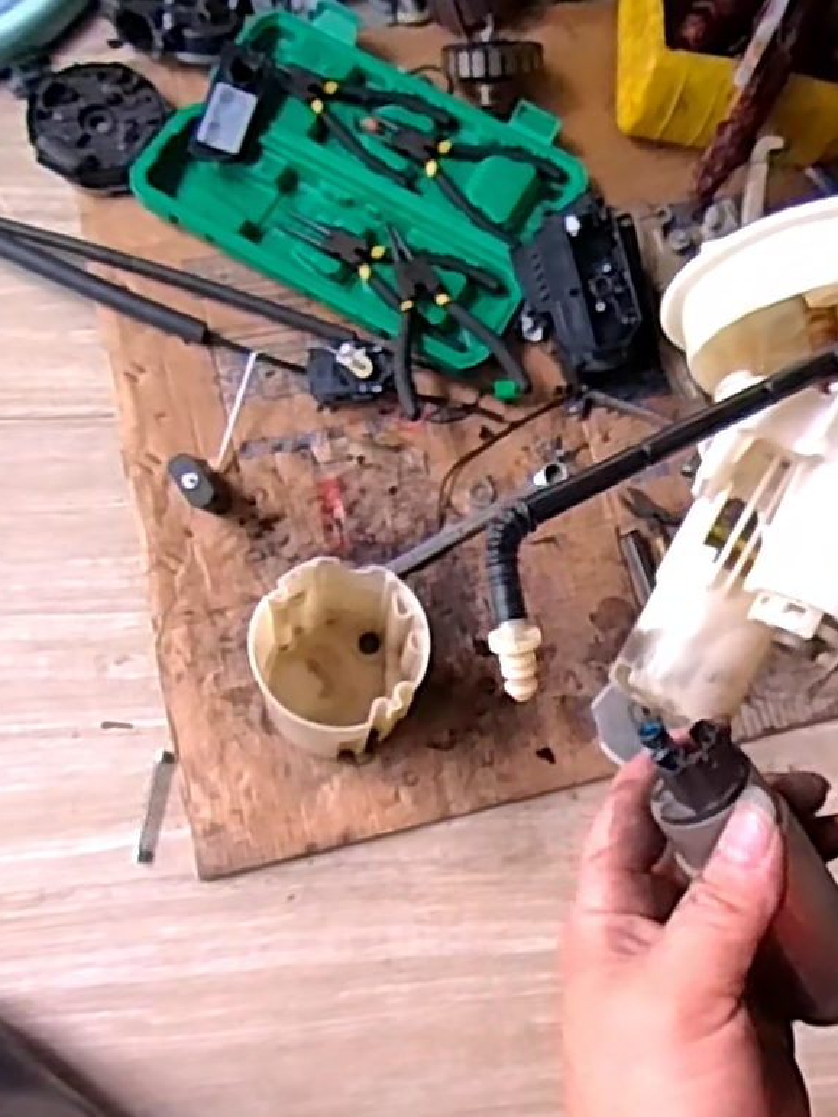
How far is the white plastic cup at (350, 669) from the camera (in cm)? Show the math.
Edges: (336, 557), (336, 758)
Physical span ≈ 12.4 cm
Span in pixels = 758 - 557 = 201 px
Focal length ≈ 1030 px
Depth = focal length * physical span / span in pixels = 1030 * 12.4 / 201 = 63.5 cm
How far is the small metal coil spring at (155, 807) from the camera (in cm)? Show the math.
Edges: (168, 749), (144, 864)
Physical span ≈ 7.5 cm
Span in pixels = sqrt((168 - 144)^2 + (864 - 749)^2) = 117 px
Depth = focal length * physical span / span in pixels = 1030 * 7.5 / 117 = 66.0 cm
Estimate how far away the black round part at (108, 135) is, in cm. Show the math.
Edges: (34, 85), (143, 149)
Physical span ≈ 9.5 cm
Span in pixels = sqrt((143 - 34)^2 + (149 - 85)^2) = 126 px
Depth = focal length * physical span / span in pixels = 1030 * 9.5 / 126 = 77.7 cm
